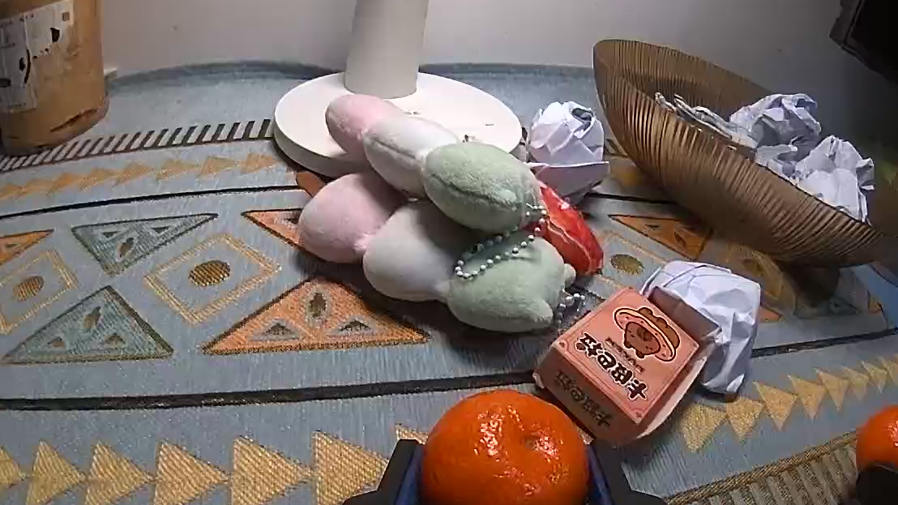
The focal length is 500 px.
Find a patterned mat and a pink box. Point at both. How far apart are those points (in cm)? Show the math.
Patterned mat: at (100, 352), depth ≈ 14.5 cm
Pink box: at (619, 376), depth ≈ 16.6 cm
Difference in the image plane ≈ 19.3 cm
Depth difference = 16.6 − 14.5 = 2.1 cm
Distance = √(difference in the image plane² + depth difference²) = √(19.3² + 2.1²) = 19.4 cm
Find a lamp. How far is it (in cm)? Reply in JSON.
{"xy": [387, 18], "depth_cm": 26.0}
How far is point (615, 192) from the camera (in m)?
0.307
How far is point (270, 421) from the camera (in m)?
0.149
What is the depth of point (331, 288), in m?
0.195
